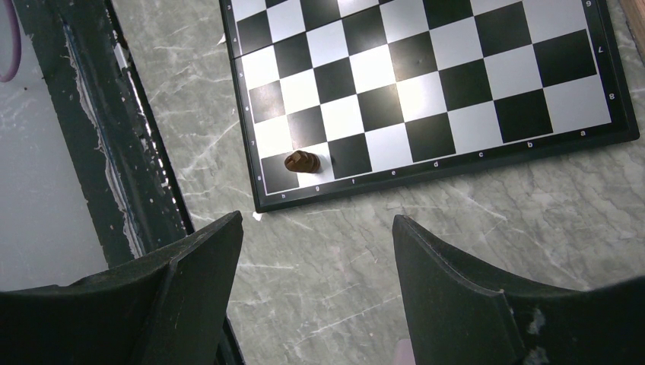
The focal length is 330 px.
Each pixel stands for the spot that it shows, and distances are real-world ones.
**Measure the straight-line distance from point [470, 16] to point [627, 238].**
18.8 centimetres.

**Is it the case that point [627, 238] lies farther from the camera than point [115, 242]?**
No.

**What is the true 3D distance from point [216, 148] to point [424, 80]?**
20.3 centimetres.

**Relative to the camera, is point [246, 258] nearer than point [470, 16]?**
No.

**From the camera, how far is point [254, 193]?**
29.3 centimetres.

**Give me the depth of point [216, 148].**
32.4 centimetres.

**What's the z-distance of point [424, 80] from the camera?**
24.7 centimetres.

**Could you work out the distance between point [246, 258] and point [254, 193]?**
6.8 centimetres.

